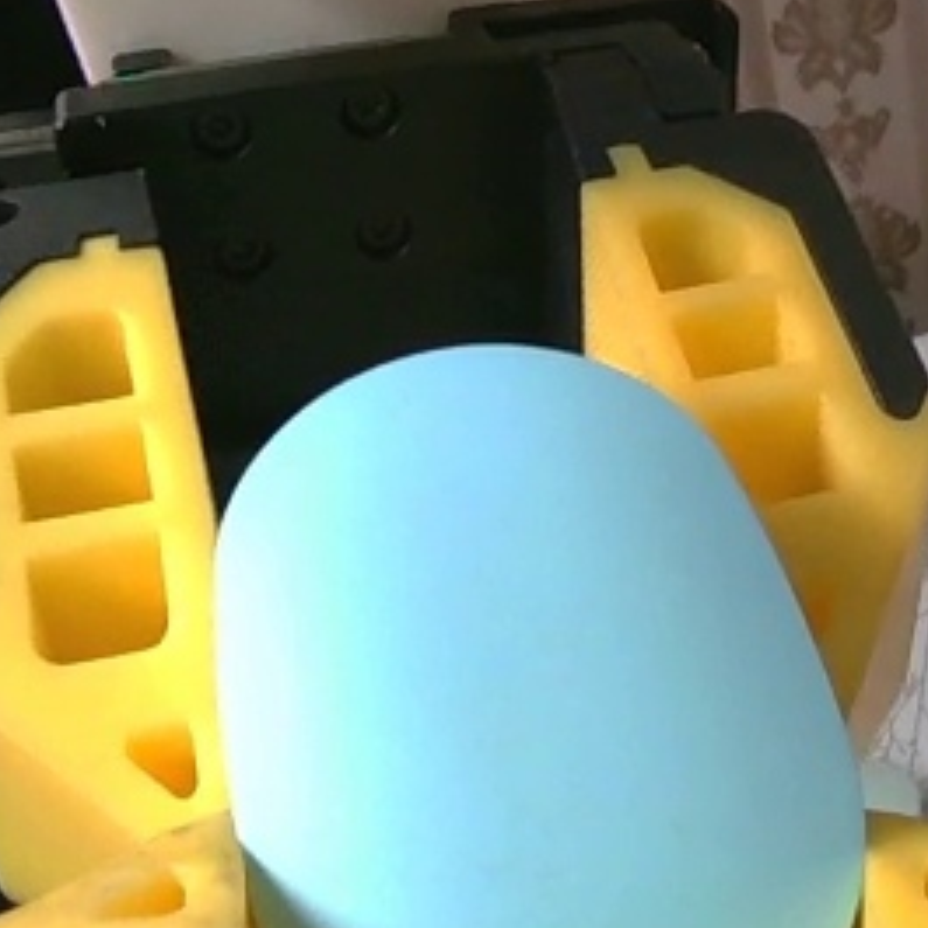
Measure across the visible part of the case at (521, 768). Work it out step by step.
True span ≈ 3.9 cm
Edge pixels: (247, 860), (825, 667)
Span in the image = √((825 - 247)² + (860 - 667)²) = 609 px
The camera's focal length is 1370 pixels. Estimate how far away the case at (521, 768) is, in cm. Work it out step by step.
Depth = focal length · true span / span in the image = 1370 · 3.9 / 609 = 8.8 cm
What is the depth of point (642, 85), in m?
0.149
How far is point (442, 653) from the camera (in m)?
0.088
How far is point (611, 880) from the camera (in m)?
0.080
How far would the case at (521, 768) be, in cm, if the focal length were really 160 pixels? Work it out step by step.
Depth = focal length · true span / span in the image = 160 · 3.9 / 609 = 1.0 cm
